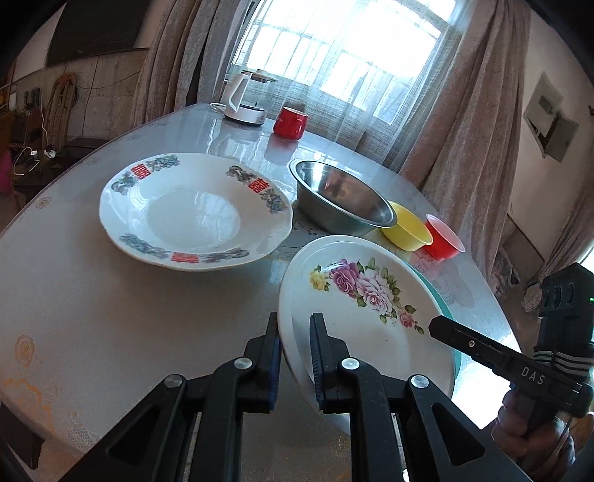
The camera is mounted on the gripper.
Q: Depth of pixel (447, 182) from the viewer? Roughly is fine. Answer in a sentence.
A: The z-distance from the camera to pixel (447, 182) is 89 cm.
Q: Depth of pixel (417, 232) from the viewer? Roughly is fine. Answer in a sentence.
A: The z-distance from the camera to pixel (417, 232) is 40 cm.
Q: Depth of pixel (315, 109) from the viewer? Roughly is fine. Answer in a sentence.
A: The z-distance from the camera to pixel (315, 109) is 96 cm.
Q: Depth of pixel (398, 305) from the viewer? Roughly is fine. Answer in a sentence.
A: The z-distance from the camera to pixel (398, 305) is 18 cm.
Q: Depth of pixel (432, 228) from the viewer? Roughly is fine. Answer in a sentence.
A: The z-distance from the camera to pixel (432, 228) is 39 cm.
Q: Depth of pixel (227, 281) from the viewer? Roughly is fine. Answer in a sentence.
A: The z-distance from the camera to pixel (227, 281) is 19 cm.
